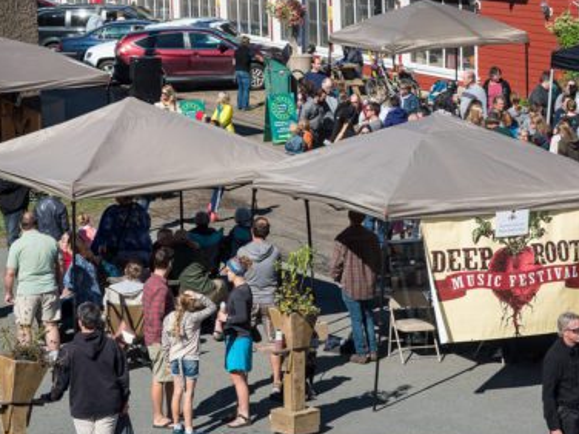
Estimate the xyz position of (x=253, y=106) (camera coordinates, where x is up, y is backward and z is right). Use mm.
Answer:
(2522, -33041, -829)

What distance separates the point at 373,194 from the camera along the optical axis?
1349 centimetres

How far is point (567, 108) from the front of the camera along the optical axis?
81.8 ft

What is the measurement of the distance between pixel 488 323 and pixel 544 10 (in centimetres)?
1816

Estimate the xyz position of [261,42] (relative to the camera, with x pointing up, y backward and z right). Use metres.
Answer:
(5.05, -41.72, -0.82)

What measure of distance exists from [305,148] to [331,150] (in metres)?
8.22

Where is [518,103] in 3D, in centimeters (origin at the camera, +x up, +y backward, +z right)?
(210, -2692, 425)

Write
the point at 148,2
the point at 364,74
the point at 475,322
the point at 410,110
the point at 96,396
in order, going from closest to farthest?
the point at 96,396
the point at 475,322
the point at 410,110
the point at 364,74
the point at 148,2

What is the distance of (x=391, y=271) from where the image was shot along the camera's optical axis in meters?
15.4

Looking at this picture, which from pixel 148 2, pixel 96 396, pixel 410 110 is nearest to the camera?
pixel 96 396

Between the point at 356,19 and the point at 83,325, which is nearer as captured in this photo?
the point at 83,325

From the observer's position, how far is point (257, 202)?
23.5 m

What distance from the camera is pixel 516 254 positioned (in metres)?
13.8

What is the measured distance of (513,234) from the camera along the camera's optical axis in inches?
542

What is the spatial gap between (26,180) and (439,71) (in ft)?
69.4

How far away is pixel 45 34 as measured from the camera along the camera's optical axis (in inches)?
1703

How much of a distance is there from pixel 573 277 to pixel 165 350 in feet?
13.6

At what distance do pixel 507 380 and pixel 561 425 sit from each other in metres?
3.47

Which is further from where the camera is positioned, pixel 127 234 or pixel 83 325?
pixel 127 234

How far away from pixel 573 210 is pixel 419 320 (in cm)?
222

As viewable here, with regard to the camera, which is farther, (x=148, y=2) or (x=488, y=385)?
(x=148, y=2)

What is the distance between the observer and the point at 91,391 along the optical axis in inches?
432

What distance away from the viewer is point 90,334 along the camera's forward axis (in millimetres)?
11121
